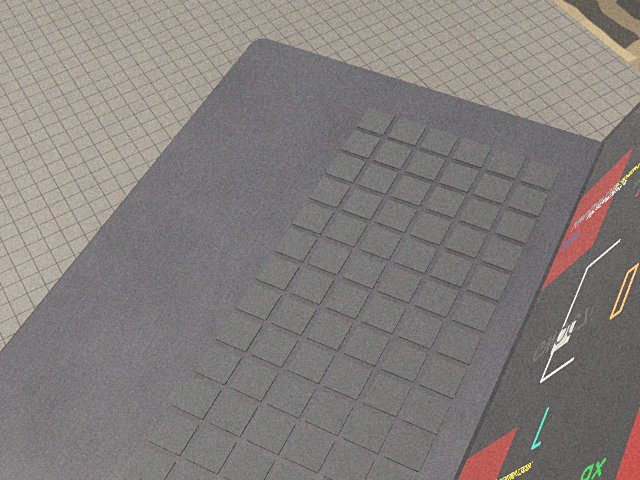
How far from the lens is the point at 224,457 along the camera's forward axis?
0.394m

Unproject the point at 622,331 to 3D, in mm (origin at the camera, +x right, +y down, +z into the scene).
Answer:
(97, 29, 295)

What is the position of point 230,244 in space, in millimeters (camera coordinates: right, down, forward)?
(-45, 2, 465)

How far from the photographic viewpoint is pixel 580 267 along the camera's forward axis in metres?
0.388

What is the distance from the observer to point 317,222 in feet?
1.543

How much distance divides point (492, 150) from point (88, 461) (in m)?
0.260

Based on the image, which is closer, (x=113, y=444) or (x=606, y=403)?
(x=606, y=403)

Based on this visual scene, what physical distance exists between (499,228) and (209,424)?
173 millimetres

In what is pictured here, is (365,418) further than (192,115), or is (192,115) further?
(192,115)

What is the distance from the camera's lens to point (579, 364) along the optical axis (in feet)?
1.036

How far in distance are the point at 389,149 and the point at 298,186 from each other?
0.054m

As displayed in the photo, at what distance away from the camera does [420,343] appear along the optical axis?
424mm

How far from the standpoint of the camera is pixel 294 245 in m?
0.462

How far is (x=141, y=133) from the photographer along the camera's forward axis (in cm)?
53.3

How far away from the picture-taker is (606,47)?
0.560 metres

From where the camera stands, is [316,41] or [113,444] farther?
[316,41]

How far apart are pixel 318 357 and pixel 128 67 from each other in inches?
9.69

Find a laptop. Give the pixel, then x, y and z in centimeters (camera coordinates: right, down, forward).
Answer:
(344, 297), at (1.2, 2.8, 44.1)
